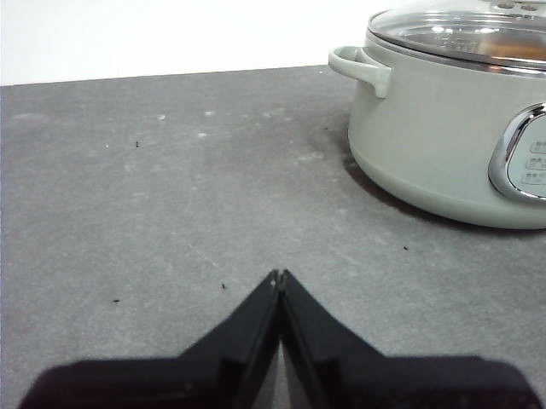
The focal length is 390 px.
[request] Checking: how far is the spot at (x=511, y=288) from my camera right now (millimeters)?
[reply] 275 mm.
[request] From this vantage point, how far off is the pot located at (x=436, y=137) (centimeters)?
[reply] Roughly 28.8 cm.
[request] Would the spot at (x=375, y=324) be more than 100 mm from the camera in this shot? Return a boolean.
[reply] True
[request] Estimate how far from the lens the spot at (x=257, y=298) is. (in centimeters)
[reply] 10.6 cm or so.
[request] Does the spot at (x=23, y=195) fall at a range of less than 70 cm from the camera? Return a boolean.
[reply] True
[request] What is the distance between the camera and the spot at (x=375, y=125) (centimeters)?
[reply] 33.2 cm, roughly.
